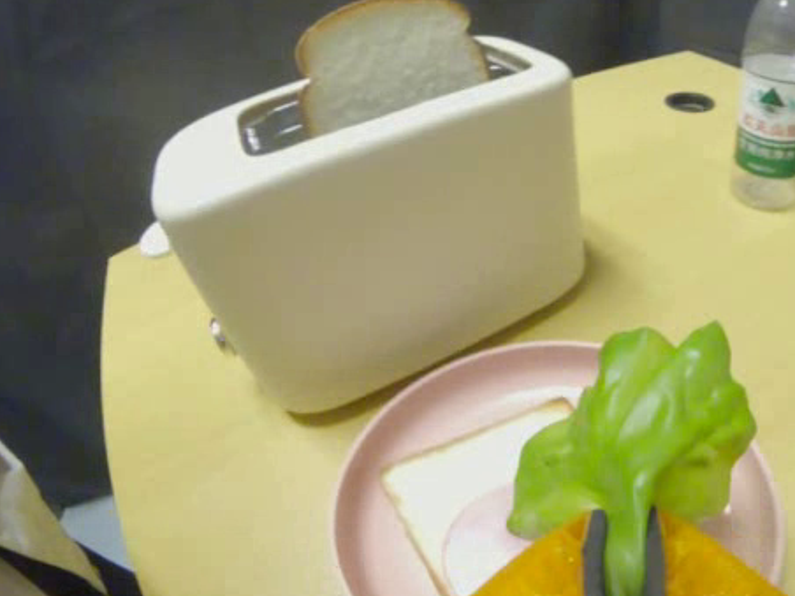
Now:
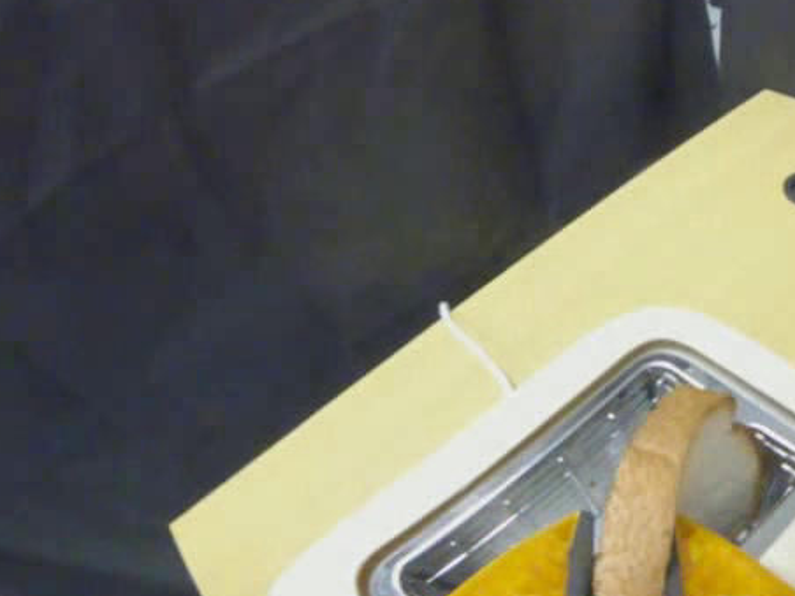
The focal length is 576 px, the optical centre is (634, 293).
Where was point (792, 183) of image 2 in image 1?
[674, 98]
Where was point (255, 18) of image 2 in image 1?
out of view
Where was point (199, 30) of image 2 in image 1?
out of view
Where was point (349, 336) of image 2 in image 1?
hidden
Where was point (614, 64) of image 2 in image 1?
[572, 19]
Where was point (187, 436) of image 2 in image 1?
hidden
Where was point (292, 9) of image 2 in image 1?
out of view
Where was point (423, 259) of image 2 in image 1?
hidden
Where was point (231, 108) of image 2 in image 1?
out of view
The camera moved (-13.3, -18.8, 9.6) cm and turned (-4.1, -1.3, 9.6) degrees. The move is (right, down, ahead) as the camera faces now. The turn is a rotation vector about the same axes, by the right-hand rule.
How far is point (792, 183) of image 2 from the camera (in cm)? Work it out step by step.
Same point in image 1: (674, 98)
Lens distortion: too large to triangulate
Depth ~ 51.8 cm
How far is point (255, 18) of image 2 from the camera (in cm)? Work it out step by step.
Same point in image 1: out of view, so can't triangulate
Depth ~ 36.6 cm
